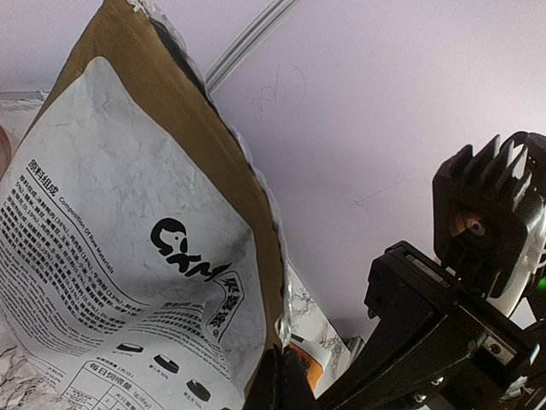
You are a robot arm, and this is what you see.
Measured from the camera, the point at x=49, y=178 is 9.3 centimetres away.
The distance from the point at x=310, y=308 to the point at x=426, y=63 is 54.3 centimetres.
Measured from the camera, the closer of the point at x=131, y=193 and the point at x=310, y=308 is the point at x=131, y=193.
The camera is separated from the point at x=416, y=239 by 53.7 centimetres.
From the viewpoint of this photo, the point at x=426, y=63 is 45.5 centimetres away.
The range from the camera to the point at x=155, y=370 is 15.2 centimetres.
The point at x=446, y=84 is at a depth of 44.8 centimetres.
